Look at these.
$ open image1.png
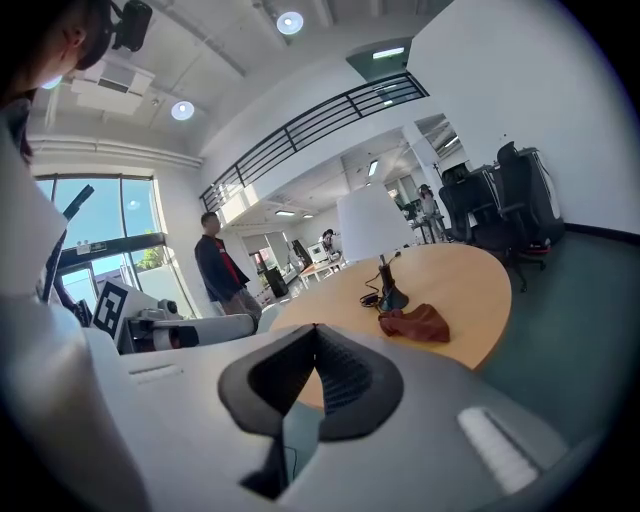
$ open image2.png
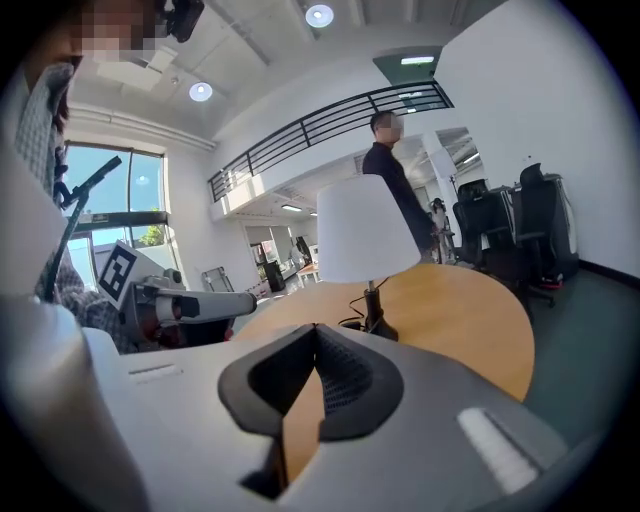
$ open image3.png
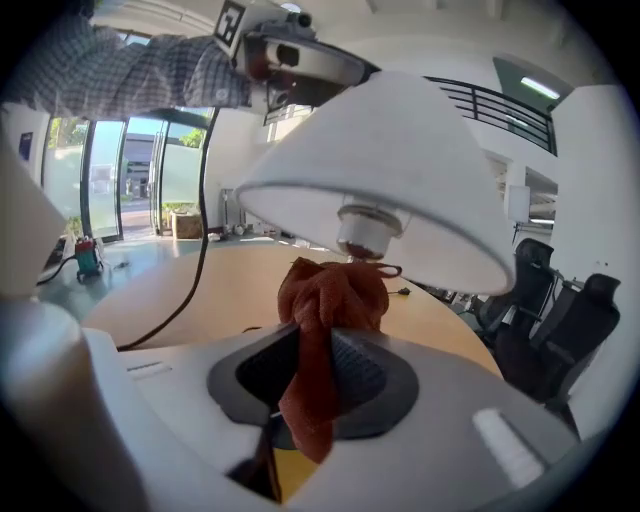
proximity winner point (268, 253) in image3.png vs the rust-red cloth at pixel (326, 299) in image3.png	rust-red cloth at pixel (326, 299) in image3.png
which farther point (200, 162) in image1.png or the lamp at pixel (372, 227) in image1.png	point (200, 162) in image1.png
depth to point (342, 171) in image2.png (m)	3.20
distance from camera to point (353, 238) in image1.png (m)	0.37
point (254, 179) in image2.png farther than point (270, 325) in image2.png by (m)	2.42
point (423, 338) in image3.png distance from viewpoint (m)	0.28
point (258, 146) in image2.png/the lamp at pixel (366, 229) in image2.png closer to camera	lamp at pixel (366, 229) in image2.png
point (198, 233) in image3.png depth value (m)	2.70
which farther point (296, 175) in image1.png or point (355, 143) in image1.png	point (296, 175) in image1.png
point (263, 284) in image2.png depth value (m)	4.64
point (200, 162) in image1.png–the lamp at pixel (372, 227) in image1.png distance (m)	5.36
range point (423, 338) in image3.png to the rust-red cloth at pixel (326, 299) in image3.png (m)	0.35
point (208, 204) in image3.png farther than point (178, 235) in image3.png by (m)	0.49
